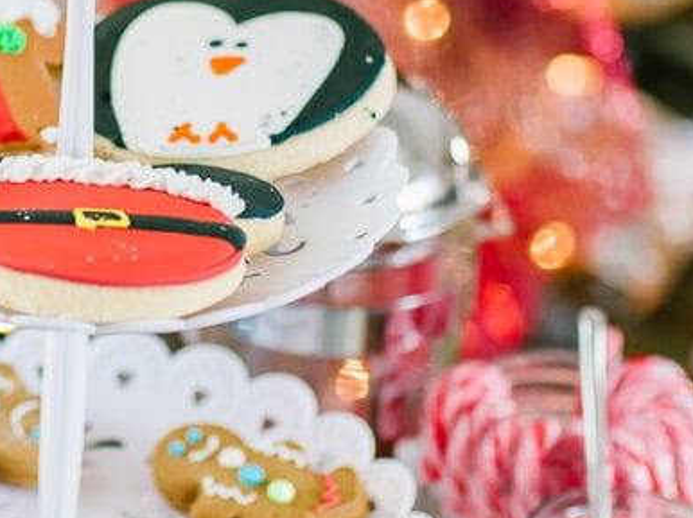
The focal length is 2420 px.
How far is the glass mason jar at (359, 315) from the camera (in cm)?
116.7
